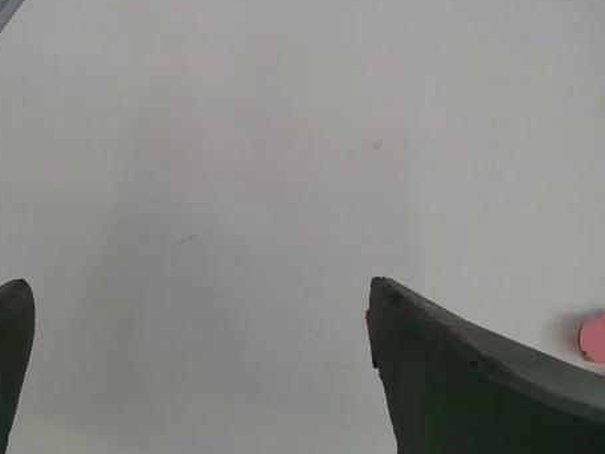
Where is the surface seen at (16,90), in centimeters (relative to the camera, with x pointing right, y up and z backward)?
(-16.4, 7.9, -30.4)

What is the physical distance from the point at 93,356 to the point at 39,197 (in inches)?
3.57

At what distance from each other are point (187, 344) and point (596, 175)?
22.7 centimetres

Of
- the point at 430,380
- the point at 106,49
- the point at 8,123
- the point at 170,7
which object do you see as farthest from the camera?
the point at 170,7

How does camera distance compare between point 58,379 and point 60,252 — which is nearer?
point 58,379

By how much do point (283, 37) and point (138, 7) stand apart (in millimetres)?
98

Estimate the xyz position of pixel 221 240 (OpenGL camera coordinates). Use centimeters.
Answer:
(-3.9, -0.6, -26.9)

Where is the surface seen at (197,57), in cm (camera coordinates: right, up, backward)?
(-6.3, 10.2, -33.6)

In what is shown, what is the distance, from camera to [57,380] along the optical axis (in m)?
0.222

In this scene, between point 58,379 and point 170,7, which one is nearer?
point 58,379

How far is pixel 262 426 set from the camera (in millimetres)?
226

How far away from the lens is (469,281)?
0.903 ft

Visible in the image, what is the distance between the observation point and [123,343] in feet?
0.770

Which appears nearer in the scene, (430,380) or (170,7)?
(430,380)

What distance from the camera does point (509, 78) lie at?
35.4cm

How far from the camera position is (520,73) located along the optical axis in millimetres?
357

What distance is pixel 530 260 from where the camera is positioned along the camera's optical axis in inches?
11.25

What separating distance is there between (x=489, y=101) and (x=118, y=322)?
23.8 cm

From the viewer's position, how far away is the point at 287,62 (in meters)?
0.341

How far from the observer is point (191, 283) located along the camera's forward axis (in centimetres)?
25.5

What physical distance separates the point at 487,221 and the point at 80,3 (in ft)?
0.918

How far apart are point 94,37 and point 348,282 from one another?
0.217 meters

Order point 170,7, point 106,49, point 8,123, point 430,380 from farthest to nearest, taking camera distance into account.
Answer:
point 170,7 > point 106,49 > point 8,123 > point 430,380
